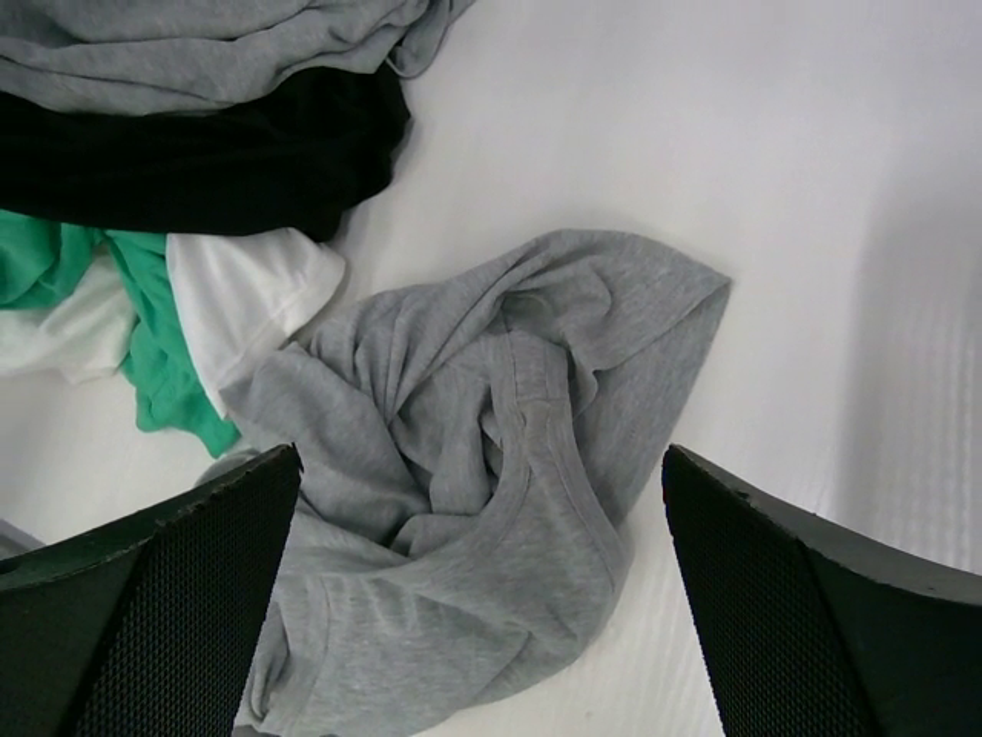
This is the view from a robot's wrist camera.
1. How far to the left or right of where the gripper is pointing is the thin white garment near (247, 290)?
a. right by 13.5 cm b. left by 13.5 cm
b
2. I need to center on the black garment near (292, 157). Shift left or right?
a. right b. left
b
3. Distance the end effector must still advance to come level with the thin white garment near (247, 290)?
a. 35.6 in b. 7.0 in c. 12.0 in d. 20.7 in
b
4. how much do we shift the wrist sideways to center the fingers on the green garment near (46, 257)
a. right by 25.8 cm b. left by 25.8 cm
b
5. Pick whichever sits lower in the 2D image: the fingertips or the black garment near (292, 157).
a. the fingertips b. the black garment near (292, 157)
a
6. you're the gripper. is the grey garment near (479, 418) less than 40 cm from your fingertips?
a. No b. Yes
b
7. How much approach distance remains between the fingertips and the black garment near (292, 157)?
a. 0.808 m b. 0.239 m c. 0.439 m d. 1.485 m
b
